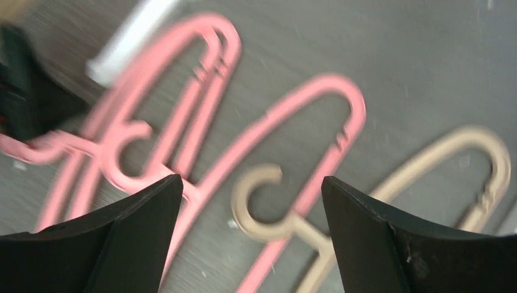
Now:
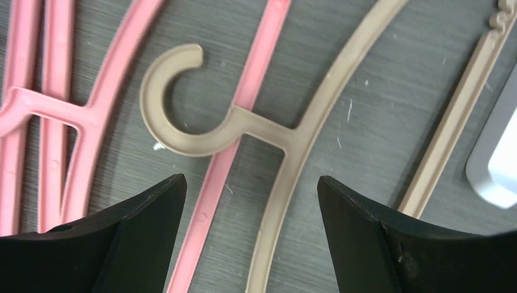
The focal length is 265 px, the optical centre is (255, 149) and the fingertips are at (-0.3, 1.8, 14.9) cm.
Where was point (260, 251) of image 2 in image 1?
out of view
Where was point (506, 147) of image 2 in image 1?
out of view
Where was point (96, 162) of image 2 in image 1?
[191, 225]
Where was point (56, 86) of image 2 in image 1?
[181, 168]
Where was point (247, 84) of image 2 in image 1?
[304, 199]
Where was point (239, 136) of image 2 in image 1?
[290, 233]
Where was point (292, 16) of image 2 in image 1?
[343, 163]
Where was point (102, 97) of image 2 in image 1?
[208, 183]
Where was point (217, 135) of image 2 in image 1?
[275, 227]
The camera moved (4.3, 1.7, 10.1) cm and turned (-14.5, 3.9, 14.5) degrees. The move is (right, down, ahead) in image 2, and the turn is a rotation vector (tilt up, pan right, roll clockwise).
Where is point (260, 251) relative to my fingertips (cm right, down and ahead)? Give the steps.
Same point in image 1: out of view, so can't triangulate
Depth by eye ~ 20.8 cm
Right of the camera = (x - centre x) * depth / focal length = (260 - 255) * 20.8 / 265 = 0.4 cm
Down from the camera = (y - centre y) * depth / focal length = (251 - 149) * 20.8 / 265 = 8.0 cm
From the fingertips = (right, down, depth) - fingertips = (0.4, 8.0, 20.8) - (-0.3, 1.8, 14.9) = (0.7, 6.2, 5.9) cm
If I closed now, would that point be between the fingertips? no
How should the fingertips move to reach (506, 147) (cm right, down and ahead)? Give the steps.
Same point in image 1: out of view, so can't triangulate
Depth by eye ~ 19.2 cm
Right of the camera ~ 18.5 cm
Down from the camera ~ -0.2 cm
From the fingertips = (right, down, depth) - fingertips = (18.5, -0.2, 19.2) - (-0.3, 1.8, 14.9) = (18.8, -2.0, 4.3) cm
If I closed now, would that point be between the fingertips? no
